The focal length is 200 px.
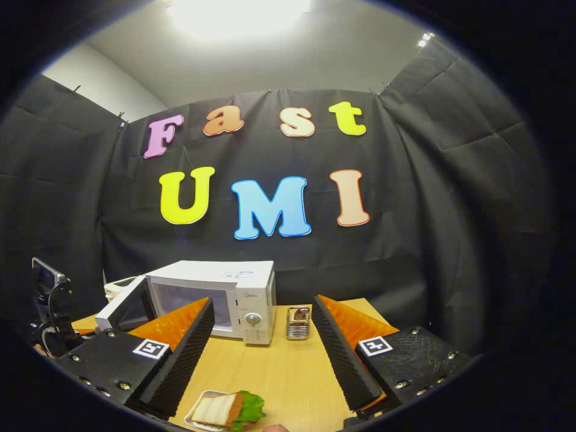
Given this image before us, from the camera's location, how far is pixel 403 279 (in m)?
0.79

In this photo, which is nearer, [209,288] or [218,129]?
[209,288]

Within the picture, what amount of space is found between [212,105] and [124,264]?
1230mm

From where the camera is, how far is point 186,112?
926mm

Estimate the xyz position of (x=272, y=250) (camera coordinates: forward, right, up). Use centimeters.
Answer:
(84.9, -6.7, -17.6)

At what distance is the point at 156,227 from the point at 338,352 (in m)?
1.04

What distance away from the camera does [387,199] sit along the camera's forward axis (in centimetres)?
87.8

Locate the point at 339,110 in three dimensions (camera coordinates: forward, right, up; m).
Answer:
(0.948, 0.324, 0.700)

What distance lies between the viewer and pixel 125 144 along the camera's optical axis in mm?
885

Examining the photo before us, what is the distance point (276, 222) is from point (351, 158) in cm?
53.3

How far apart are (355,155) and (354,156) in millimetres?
12

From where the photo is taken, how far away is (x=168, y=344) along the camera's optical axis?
65 millimetres

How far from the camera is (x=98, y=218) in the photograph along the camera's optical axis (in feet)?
2.60

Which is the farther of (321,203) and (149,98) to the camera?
(149,98)

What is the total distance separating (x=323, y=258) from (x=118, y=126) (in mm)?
1760

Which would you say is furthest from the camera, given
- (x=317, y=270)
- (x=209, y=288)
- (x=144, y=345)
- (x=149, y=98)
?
(x=149, y=98)

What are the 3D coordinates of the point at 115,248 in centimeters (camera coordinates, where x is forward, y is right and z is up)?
(80.0, -103.4, -22.5)

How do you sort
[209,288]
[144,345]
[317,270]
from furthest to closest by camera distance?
[317,270] > [209,288] > [144,345]

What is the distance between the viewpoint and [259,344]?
44.6 cm

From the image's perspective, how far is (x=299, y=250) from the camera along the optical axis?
0.85 metres

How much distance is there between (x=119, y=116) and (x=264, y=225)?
1.54 m

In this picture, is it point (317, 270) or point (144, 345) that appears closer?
point (144, 345)

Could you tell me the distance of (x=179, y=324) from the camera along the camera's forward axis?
0.09m
